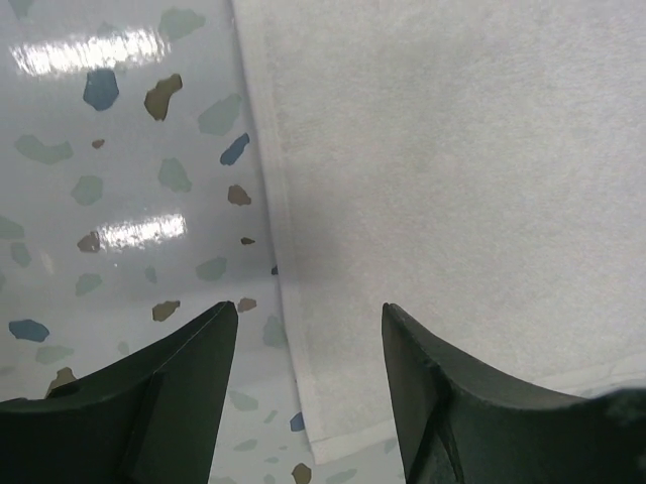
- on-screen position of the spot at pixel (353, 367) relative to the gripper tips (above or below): Below.
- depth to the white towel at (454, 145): 184 millimeters.
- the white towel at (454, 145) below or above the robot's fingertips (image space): Above.
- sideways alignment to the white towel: Right: 67 millimeters.
